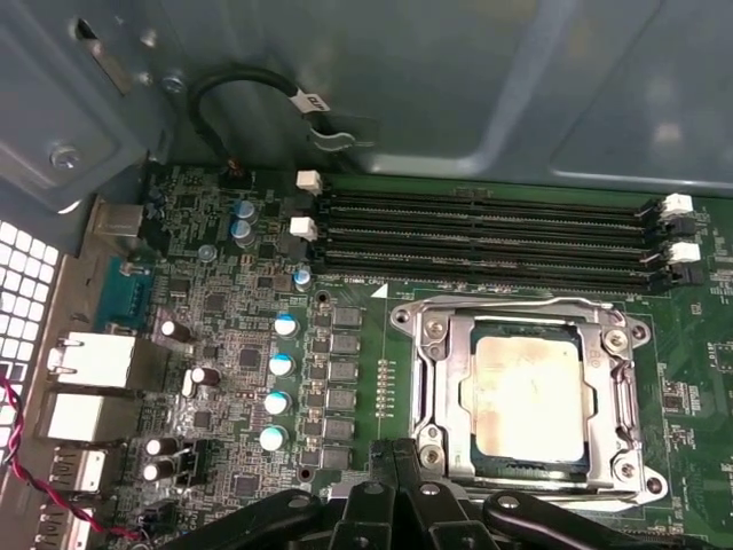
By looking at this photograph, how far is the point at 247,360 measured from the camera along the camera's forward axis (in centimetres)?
17.5

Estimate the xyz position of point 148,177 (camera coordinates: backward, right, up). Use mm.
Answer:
(-198, -94, 45)

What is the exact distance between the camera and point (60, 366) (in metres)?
0.145

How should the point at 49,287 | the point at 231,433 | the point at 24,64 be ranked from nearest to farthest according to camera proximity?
the point at 24,64 → the point at 49,287 → the point at 231,433

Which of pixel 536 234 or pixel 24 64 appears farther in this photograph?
pixel 536 234

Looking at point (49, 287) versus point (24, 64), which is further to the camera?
point (49, 287)

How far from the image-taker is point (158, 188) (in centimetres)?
19.3

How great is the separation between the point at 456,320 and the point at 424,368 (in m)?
0.022

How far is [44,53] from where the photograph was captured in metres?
0.105

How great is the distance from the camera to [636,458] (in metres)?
0.161

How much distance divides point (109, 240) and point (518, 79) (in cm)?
15.4

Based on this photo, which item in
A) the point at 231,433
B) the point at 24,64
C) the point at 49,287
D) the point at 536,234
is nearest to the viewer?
the point at 24,64

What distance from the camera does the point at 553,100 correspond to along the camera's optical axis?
0.491 feet

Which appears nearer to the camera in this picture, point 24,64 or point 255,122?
point 24,64

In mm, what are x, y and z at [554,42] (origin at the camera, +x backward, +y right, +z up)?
(-128, 54, 67)

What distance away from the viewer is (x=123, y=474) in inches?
6.41

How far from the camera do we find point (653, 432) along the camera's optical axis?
168mm

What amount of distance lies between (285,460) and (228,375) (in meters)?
0.038

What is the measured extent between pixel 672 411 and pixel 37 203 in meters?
0.231

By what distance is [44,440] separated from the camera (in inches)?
5.69

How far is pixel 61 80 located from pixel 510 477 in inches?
7.16

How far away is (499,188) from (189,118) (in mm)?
126

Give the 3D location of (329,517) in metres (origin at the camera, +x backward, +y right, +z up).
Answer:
(-0.101, -0.008, -0.053)
